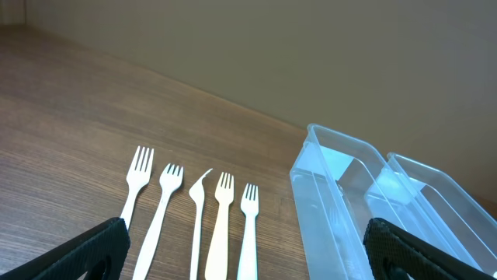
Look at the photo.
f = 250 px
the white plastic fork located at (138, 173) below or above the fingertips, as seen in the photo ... above
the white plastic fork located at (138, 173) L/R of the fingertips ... left
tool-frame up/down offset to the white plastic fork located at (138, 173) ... down by 108 mm
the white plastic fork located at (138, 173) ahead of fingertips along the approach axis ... 200 mm
